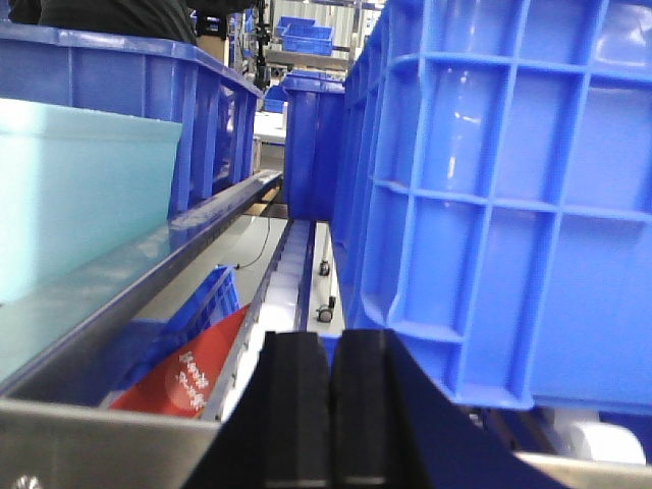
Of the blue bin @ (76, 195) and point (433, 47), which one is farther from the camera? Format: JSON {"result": "blue bin @ (76, 195)"}
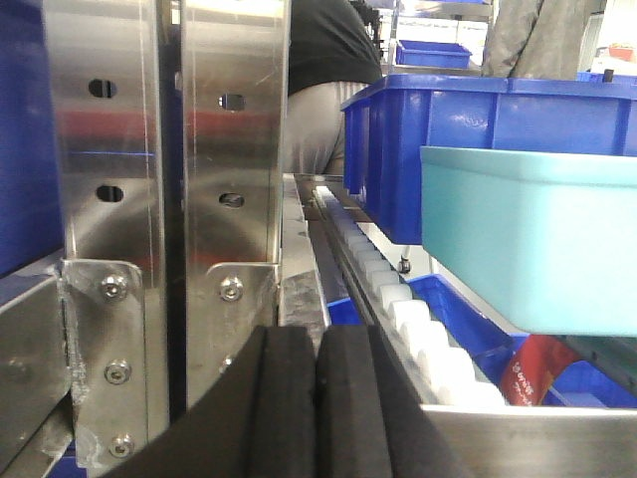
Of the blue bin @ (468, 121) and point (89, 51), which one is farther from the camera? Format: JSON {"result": "blue bin @ (468, 121)"}
